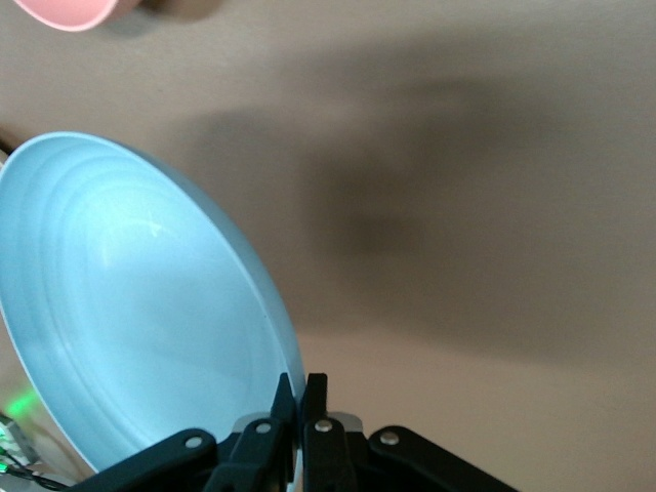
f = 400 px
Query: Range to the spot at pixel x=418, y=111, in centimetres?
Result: 24.8 cm
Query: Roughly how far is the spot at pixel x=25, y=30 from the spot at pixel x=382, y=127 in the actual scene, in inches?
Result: 13.0 in
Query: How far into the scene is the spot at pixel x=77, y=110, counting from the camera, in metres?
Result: 0.363 m
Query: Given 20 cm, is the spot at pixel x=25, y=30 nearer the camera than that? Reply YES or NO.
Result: NO
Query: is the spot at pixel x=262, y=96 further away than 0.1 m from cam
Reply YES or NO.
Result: YES
